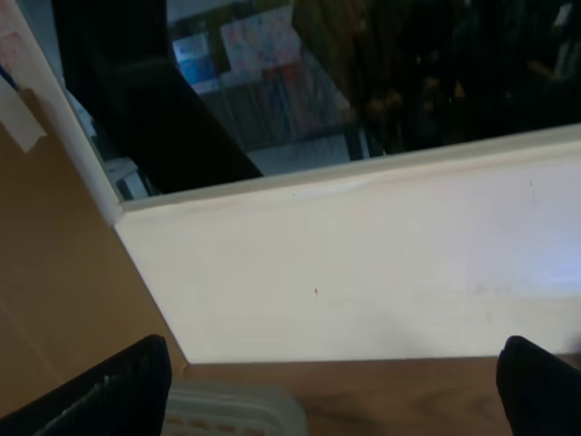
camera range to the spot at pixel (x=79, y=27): 646 mm
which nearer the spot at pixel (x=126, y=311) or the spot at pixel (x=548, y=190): the spot at pixel (x=548, y=190)
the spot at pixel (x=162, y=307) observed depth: 833 mm
